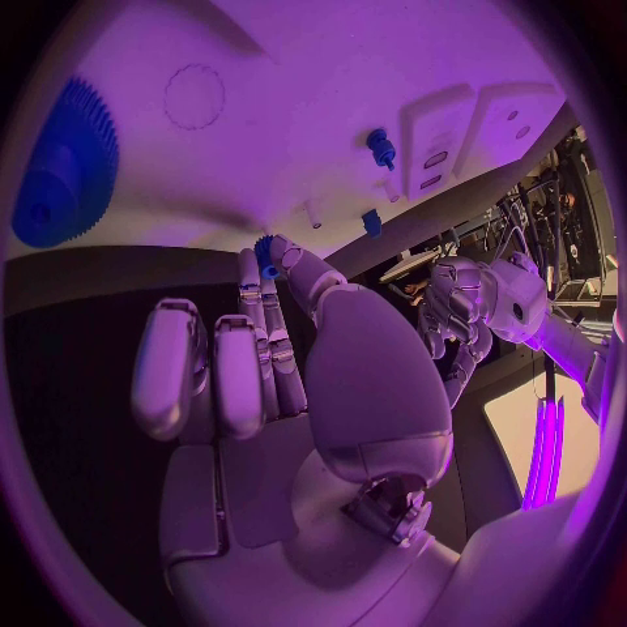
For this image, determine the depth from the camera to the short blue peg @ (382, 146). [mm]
In this image, the depth of the short blue peg @ (382, 146) is roughly 82 millimetres.
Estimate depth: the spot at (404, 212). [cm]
From the lens, the spot at (404, 212) is about 21.8 centimetres away.
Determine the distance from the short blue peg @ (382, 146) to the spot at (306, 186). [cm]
Taking depth into account, the short blue peg @ (382, 146) and the spot at (306, 186) are 5.6 centimetres apart.
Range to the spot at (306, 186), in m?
The range from the camera to the spot at (306, 186) is 0.113 metres.
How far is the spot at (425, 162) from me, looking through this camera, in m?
Relative to the camera, the spot at (425, 162) sits at a depth of 0.106 metres.
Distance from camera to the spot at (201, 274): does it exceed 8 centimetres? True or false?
true
